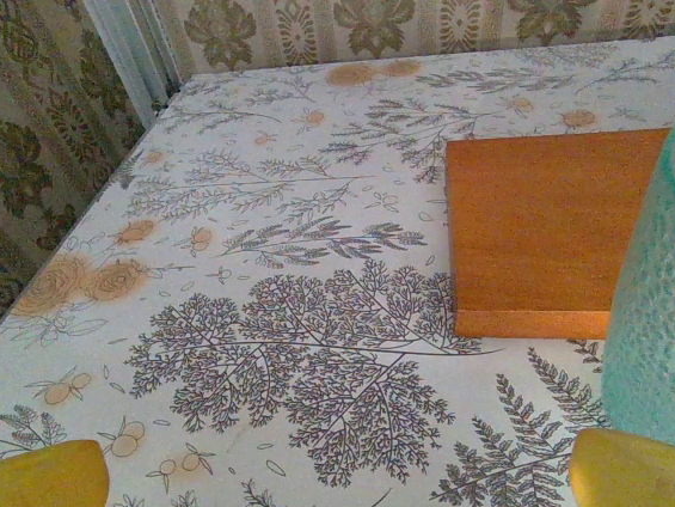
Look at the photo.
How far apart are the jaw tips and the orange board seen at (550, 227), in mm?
Around 155 mm to the orange board seen at (550, 227).

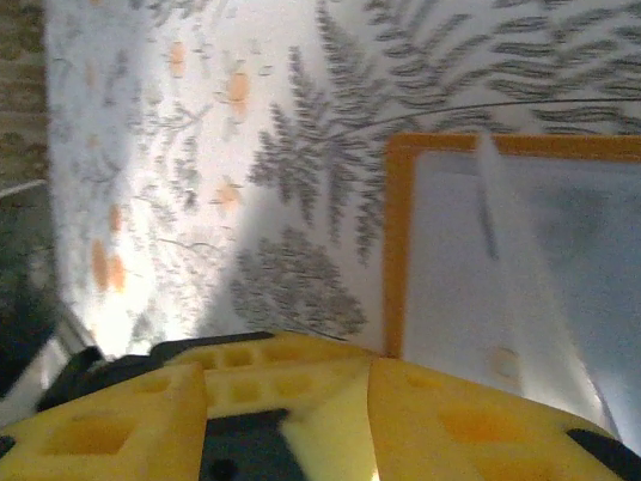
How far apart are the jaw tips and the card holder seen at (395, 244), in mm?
Around 55 mm to the card holder seen at (395, 244).

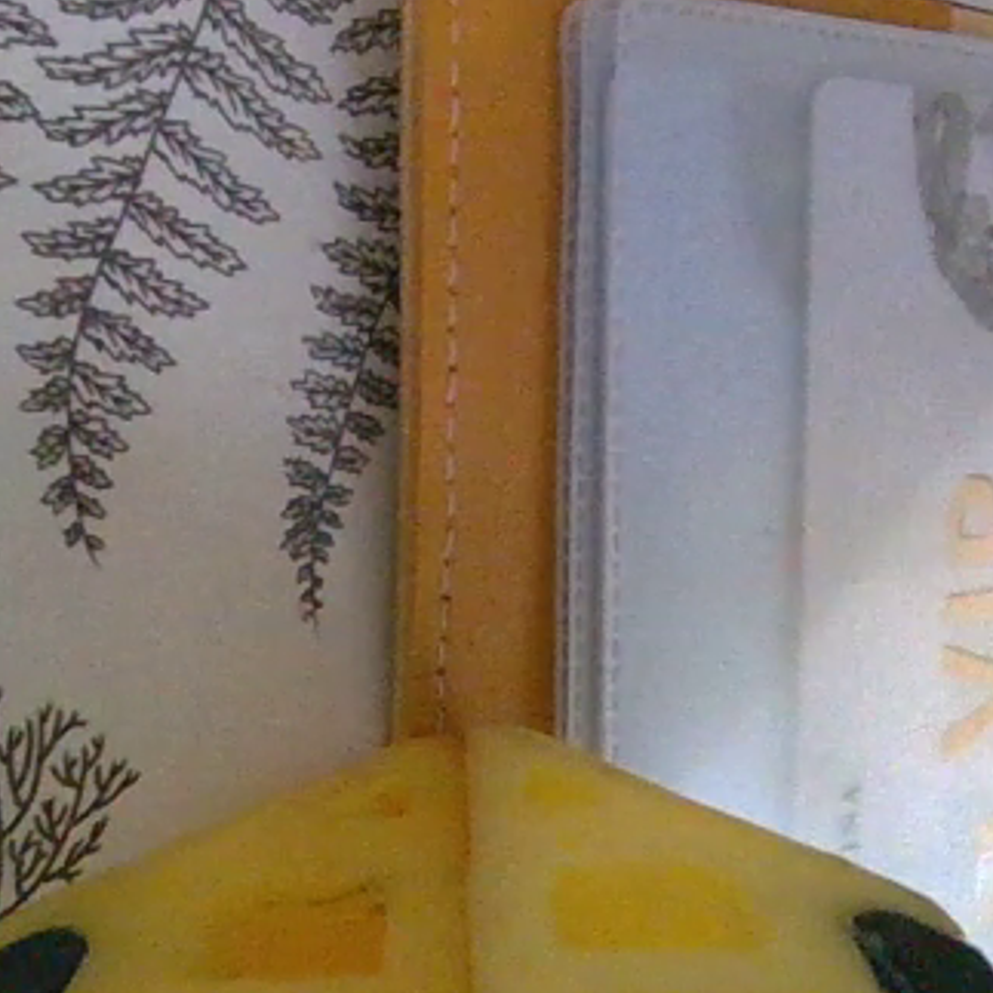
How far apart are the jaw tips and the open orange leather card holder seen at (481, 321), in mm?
Around 37 mm to the open orange leather card holder seen at (481, 321).

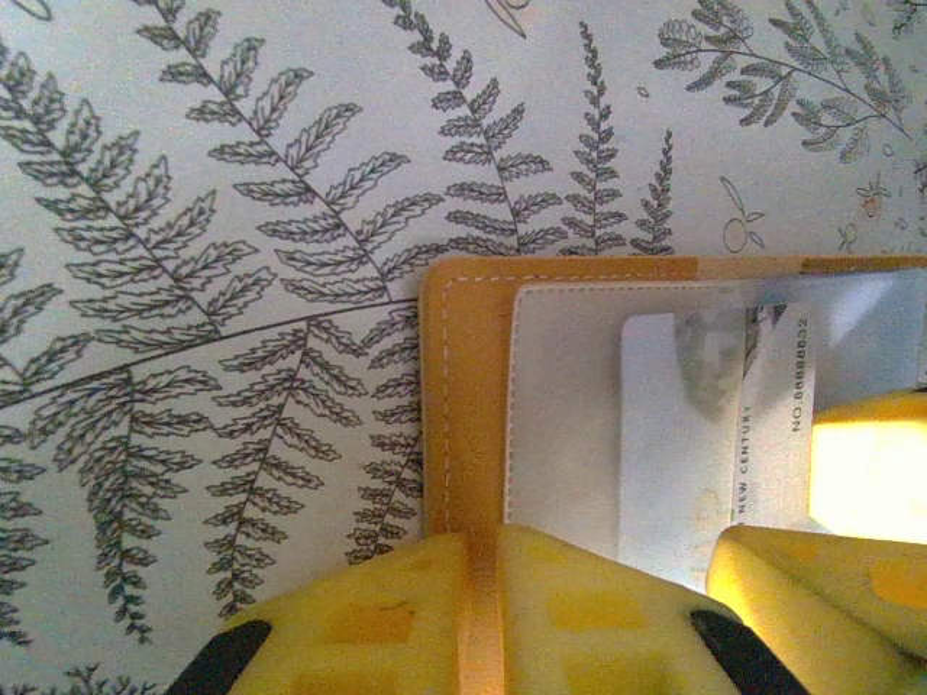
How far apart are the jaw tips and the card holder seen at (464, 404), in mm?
Around 26 mm to the card holder seen at (464, 404).

